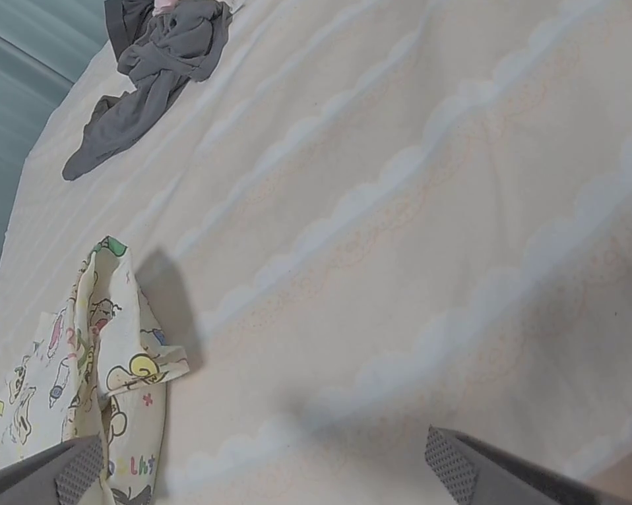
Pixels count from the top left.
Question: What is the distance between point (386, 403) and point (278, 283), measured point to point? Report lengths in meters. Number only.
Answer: 0.08

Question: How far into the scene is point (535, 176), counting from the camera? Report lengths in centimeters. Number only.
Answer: 13

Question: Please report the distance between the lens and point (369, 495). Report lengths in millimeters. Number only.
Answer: 120

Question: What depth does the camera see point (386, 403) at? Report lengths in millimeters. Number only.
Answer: 130

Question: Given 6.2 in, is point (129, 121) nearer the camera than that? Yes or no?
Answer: no

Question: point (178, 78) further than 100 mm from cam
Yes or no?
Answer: yes

